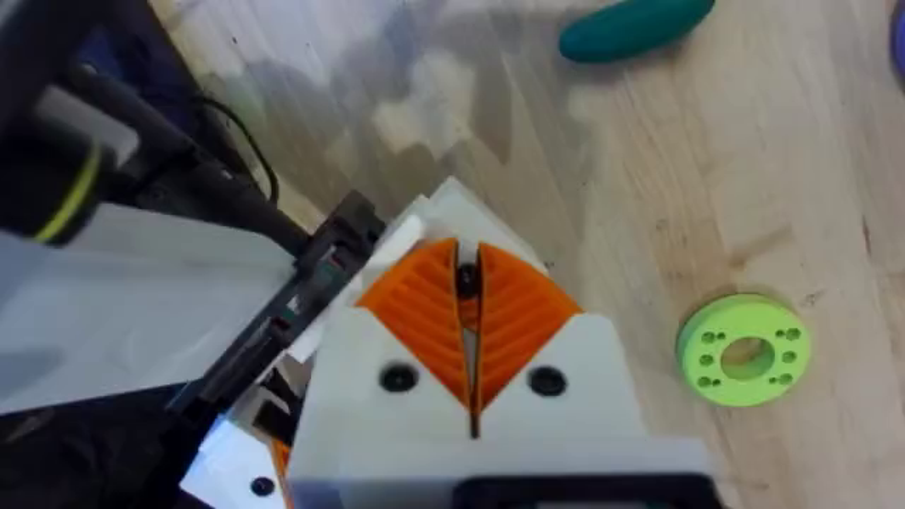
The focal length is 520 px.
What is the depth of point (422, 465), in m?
0.097
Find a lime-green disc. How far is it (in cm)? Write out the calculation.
Location: (743, 345)
Endpoints: (678, 350), (809, 350)
Apparent size = 809 - 678 = 131 px
Actual size ≈ 9.1 cm
Depth = focal length · actual size / apparent size = 520 · 9.1 / 131 = 36.1 cm
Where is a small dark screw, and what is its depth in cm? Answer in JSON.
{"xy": [547, 383], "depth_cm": 13.8}
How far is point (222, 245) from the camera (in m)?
0.154
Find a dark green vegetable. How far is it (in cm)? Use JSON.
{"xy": [637, 26], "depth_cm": 29.2}
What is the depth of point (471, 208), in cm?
20.6
